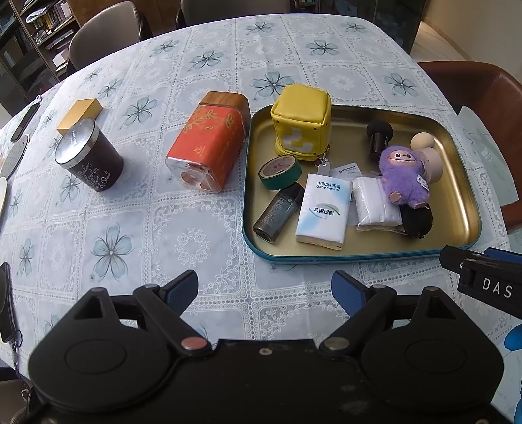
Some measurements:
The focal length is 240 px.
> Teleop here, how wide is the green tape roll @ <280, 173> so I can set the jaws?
about 1.8 in
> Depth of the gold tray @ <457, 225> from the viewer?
about 10.2 in
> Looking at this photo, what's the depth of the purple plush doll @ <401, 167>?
about 9.7 in
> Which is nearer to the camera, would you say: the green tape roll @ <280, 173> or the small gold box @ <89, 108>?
the green tape roll
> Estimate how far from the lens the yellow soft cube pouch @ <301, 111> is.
about 9.8 in
